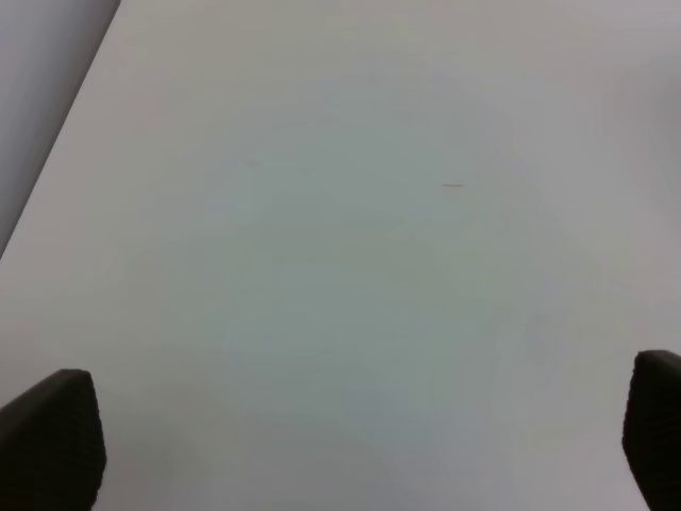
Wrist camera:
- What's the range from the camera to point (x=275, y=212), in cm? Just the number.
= 44.7
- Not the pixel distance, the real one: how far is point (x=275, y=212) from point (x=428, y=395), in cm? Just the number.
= 16.3
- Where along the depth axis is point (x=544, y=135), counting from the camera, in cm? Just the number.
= 47.7
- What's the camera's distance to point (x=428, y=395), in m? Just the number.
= 0.374
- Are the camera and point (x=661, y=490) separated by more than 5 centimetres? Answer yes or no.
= Yes.
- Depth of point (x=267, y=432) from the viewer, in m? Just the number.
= 0.364
